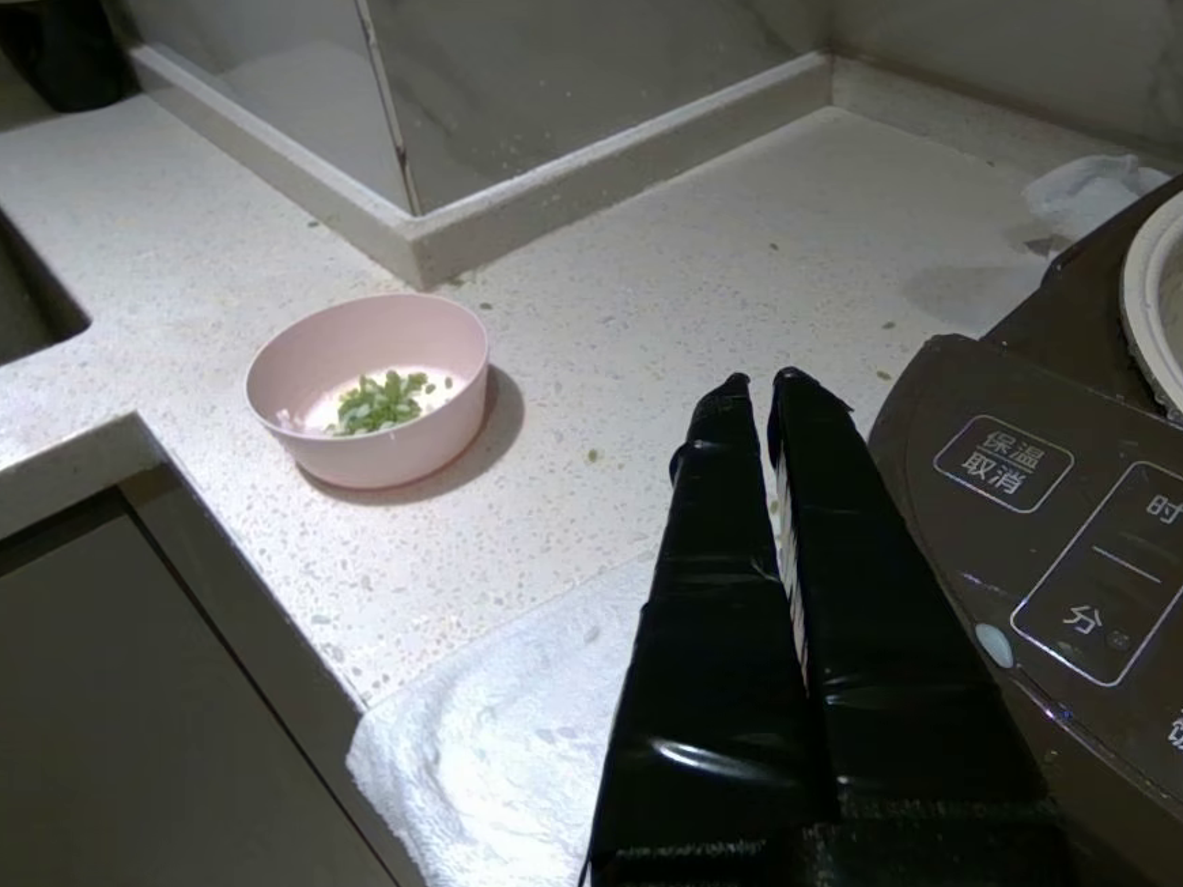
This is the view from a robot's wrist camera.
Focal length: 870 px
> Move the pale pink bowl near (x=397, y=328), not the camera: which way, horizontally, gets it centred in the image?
Right.
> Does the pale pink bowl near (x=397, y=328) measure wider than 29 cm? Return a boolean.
False
